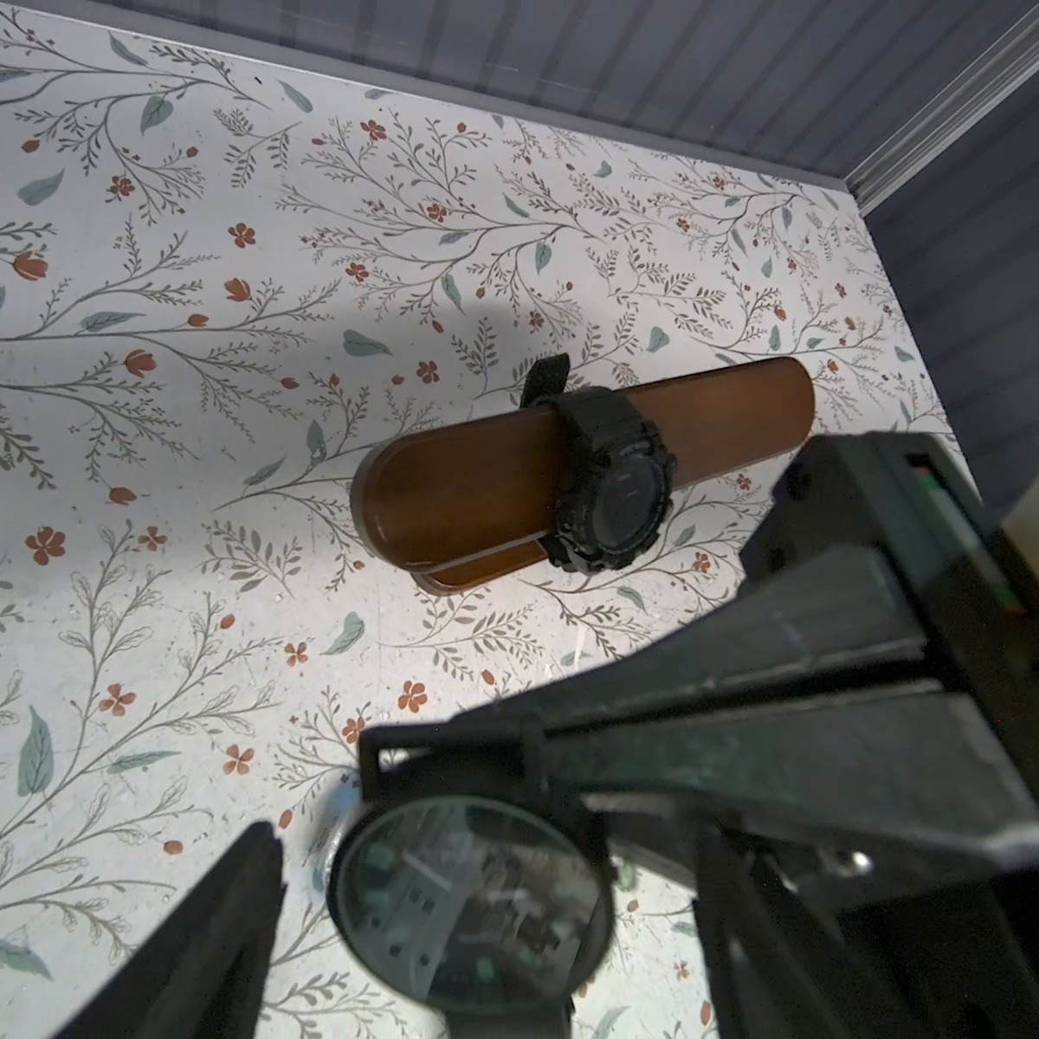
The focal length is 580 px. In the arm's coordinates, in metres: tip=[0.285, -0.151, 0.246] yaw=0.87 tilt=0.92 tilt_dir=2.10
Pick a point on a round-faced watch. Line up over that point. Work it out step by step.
Round-faced watch: at (469, 900)
Going straight down, the gripper lands at: (477, 848)
Gap right in the image ≈ -0.005 m
Gap up in the image ≈ -0.005 m
Image right, in the arm's axes = (cos(yaw), sin(yaw)) = (cos(0.87), sin(0.87)) = (0.645, 0.764)
Image up, in the arm's axes = (-sin(yaw), cos(yaw)) = (-0.764, 0.645)
Move = gap right × image right + gap up × image up = -0.005 × (0.645, 0.764) + (-0.005) × (-0.764, 0.645) = (0.001, -0.007) m
Target = tip + move = (0.285, -0.151) + (0.001, -0.007) = (0.286, -0.158) m
Distance to move = √(0.001² + (-0.007)²) = 0.007 m
Already lined up (within 0.02 m)? 0.007 < 0.02, so yes
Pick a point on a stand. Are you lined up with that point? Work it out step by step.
Stand: at (455, 492)
Going straight down, the gripper lands at: (477, 848)
Gap right in the image ≈ 0.023 m (measured in the arm's xy plane; from this camera angle, the point appears left of the landing spot)
Gap up in the image ≈ 0.094 m
Image right, in the arm's axes = (cos(yaw), sin(yaw)) = (cos(0.87), sin(0.87)) = (0.645, 0.764)
Image up, in the arm's axes = (-sin(yaw), cos(yaw)) = (-0.764, 0.645)
Move = gap right × image right + gap up × image up = 0.023 × (0.645, 0.764) + 0.094 × (-0.764, 0.645) = (-0.057, 0.078) m
Target = tip + move = (0.285, -0.151) + (-0.057, 0.078) = (0.228, -0.073) m
Distance to move = √((-0.057)² + 0.078²) = 0.097 m
Lined up (within 0.02 m)? 0.097 ≥ 0.02, so no
